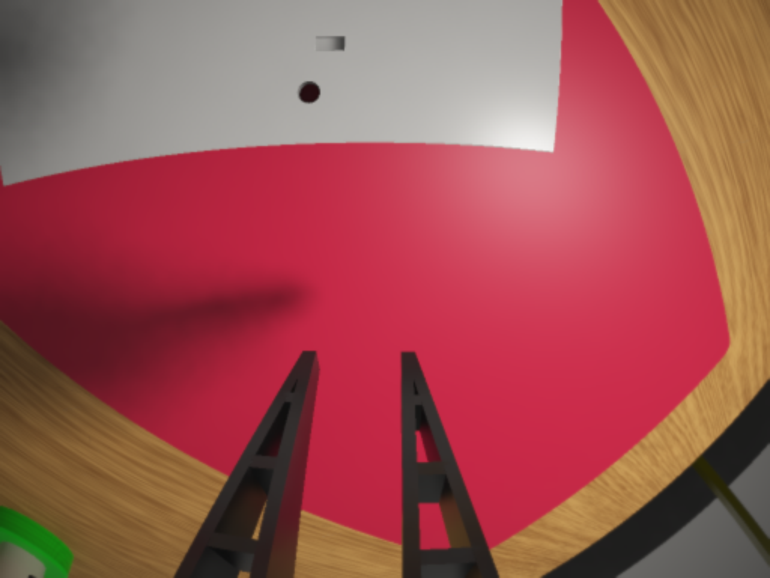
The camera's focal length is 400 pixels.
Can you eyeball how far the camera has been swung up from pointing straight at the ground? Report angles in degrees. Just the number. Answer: 28
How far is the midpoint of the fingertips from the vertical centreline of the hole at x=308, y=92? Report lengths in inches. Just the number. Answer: 2.8
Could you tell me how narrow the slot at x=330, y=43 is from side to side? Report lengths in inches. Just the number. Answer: 0.2
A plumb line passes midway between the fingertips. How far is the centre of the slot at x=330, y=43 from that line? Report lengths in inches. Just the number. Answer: 3.4
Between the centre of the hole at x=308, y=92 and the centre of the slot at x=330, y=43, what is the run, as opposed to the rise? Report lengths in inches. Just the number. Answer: 0.6
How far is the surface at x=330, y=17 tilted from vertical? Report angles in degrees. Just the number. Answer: 90
